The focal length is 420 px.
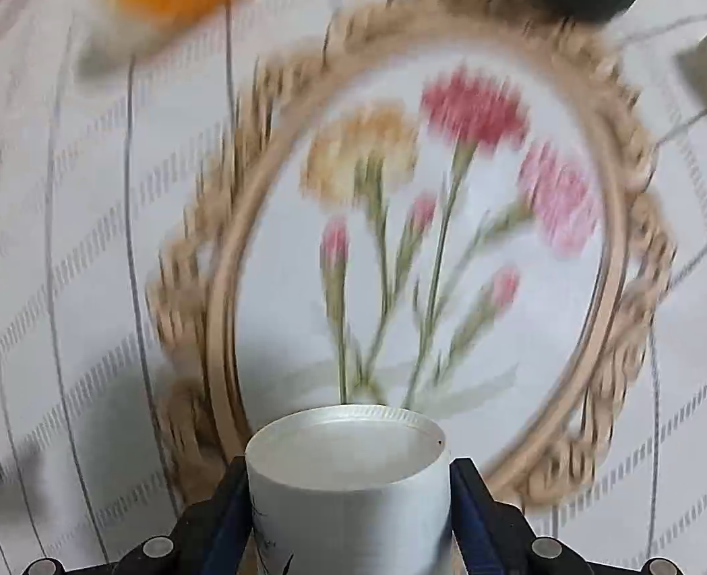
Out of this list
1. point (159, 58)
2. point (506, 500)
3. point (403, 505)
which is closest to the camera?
point (403, 505)

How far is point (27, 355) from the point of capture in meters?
0.146

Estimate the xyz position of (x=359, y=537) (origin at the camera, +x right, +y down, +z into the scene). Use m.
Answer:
(0.001, 0.049, 0.071)

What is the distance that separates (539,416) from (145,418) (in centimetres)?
14.4

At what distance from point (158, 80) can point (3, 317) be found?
134mm

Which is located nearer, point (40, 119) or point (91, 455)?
point (91, 455)

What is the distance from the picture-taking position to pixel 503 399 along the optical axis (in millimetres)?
129

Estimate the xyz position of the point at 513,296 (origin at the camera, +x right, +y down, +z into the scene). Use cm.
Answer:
(5.4, 0.2, 13.3)

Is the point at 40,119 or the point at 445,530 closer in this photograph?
the point at 445,530

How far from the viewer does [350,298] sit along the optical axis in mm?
137

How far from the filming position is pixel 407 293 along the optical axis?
136mm

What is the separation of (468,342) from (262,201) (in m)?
0.086

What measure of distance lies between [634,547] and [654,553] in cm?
1.4

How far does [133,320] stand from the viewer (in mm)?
143

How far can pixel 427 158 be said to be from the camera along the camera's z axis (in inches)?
5.58

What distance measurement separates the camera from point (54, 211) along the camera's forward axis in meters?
0.153

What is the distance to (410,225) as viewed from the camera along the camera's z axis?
0.139 m

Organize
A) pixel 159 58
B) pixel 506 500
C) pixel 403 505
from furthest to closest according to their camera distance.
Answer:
pixel 159 58 > pixel 506 500 > pixel 403 505

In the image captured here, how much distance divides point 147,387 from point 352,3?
0.597 feet

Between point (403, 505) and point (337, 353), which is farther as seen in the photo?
point (337, 353)

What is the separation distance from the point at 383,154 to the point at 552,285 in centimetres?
7.5

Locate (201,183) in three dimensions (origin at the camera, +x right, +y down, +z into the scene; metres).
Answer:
(-0.057, -0.041, 0.147)

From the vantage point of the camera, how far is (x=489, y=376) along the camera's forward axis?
13.1cm
